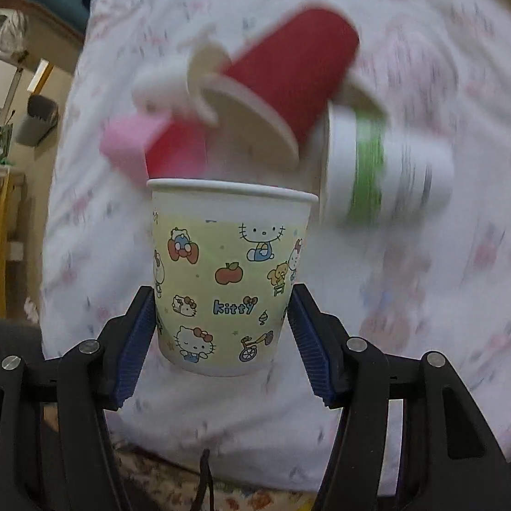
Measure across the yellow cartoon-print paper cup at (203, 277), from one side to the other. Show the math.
True size ~ 5.2 cm
Edges: (154, 274), (292, 284)
Apparent size = sqrt((292 - 154)**2 + (284 - 274)**2) = 138 px
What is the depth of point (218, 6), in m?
0.277
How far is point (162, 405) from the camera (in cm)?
20.9
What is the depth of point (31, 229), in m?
1.228
